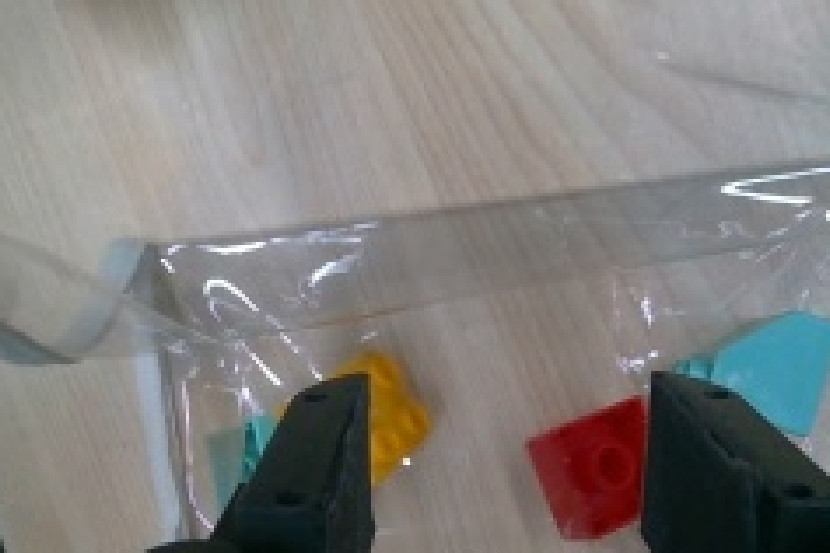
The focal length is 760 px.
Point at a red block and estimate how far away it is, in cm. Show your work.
Pixel: (590, 453)
Opposite edges: (581, 418), (623, 522)
Apparent span = √((623 - 581)² + (522 - 418)²) = 112 px
Physical span ≈ 3.1 cm
Depth = focal length · physical span / apparent span = 760 · 3.1 / 112 = 21.0 cm
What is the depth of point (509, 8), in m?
0.230
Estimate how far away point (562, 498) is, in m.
0.215
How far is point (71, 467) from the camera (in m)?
0.243
